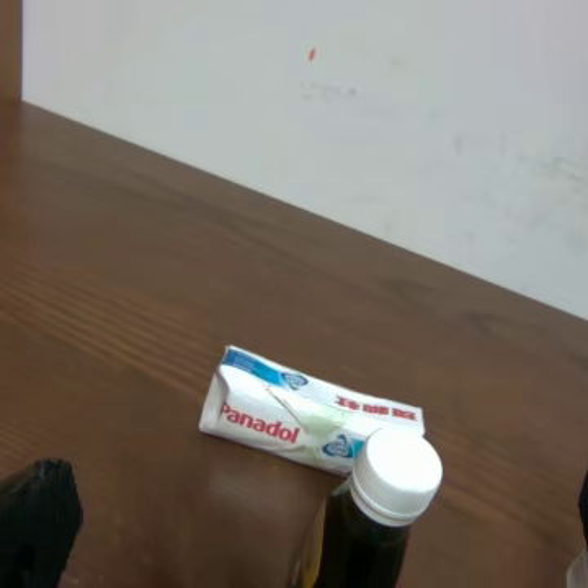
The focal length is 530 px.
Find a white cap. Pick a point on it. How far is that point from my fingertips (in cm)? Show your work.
Where the fingertips would meet: pixel (312, 483), depth ≈ 9.5 cm
White cap: pixel (396, 482), depth ≈ 18.1 cm
Forward = object depth - fingertip depth = 18.1 - 9.5 = 8.6 cm
Right of the fingertips ≈ 2.8 cm
Down from the fingertips ≈ 3.0 cm
Distance = √(forward² + right² + down²) = √(8.6² + 2.8² + 3.0²) = 9.5 cm
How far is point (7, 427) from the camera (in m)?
0.28
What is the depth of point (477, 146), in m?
0.56
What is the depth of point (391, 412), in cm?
30.8
